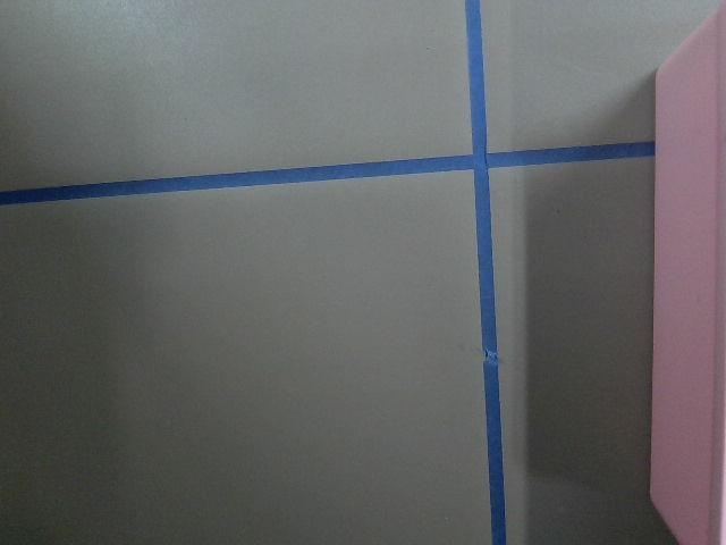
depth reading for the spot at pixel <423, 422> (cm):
37.3
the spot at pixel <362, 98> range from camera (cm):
36.1
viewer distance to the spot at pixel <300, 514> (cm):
38.6
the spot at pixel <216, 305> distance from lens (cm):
38.1
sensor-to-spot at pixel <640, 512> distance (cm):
36.2
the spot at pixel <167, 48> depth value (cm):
37.2
